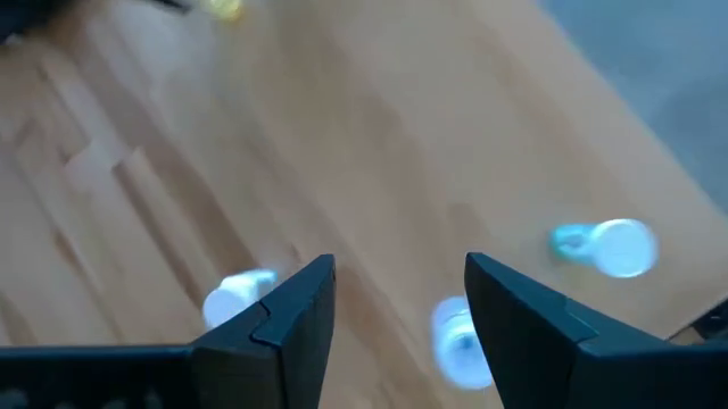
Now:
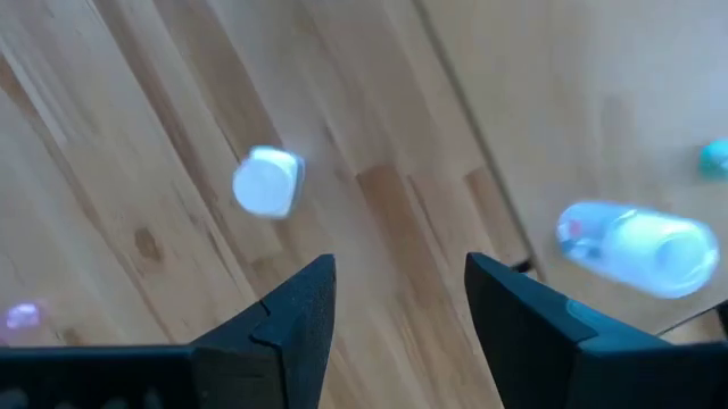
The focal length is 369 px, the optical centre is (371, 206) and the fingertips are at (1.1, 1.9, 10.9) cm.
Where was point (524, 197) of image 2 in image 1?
[399, 299]
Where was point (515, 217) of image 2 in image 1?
[397, 317]
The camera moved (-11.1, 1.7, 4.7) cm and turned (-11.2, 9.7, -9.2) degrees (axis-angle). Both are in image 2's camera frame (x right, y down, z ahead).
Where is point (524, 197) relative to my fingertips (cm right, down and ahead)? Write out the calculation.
In image 1: (399, 299)
Lens distortion: small
Without the rotation = (399, 299) rotated by (11.2, -9.7, 9.2) degrees = (327, 224)
Parallax in x = 327 - 524 = -197 px
Pixels from centre = 327 - 371 = -44 px
Depth = (focal length * move right - pixels from centre * move ahead) / parallax = (369 * (-11.1) - (-44) * 4.7) / (-197) = (-4095.9 - (-206.8)) / (-197) = -3889.1 / (-197) = 19.7 cm
Right of the camera = (x - centre x) * depth / focal length = (524 - 371) * 19.7 / 369 = 8.2 cm
Down from the camera = (y - centre y) * depth / focal length = (197 - 206) * 19.7 / 369 = -0.5 cm
From the fingertips = (right, down, depth) - fingertips = (8.2, -0.5, 19.7) - (1.1, 1.9, 10.9) = (7.1, -2.4, 8.8) cm
If I closed now, would that point be between the fingertips? no
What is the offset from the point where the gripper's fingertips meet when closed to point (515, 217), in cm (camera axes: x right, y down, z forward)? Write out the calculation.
In image 1: (397, 317)
Lens distortion: small
Without the rotation = (397, 317) rotated by (11.2, -9.7, 9.2) degrees = (323, 240)
Parallax in x = 323 - 515 = -192 px
Pixels from centre = 323 - 371 = -48 px
Depth = (focal length * move right - pixels from centre * move ahead) / parallax = (369 * (-11.1) - (-48) * 4.7) / (-192) = (-4095.9 - (-225.6)) / (-192) = -3870.3 / (-192) = 20.2 cm
Right of the camera = (x - centre x) * depth / focal length = (515 - 371) * 20.2 / 369 = 7.9 cm
Down from the camera = (y - centre y) * depth / focal length = (217 - 206) * 20.2 / 369 = 0.6 cm
From the fingertips = (right, down, depth) - fingertips = (7.9, 0.6, 20.2) - (1.1, 1.9, 10.9) = (6.8, -1.3, 9.3) cm
If I closed now, would that point be between the fingertips? no
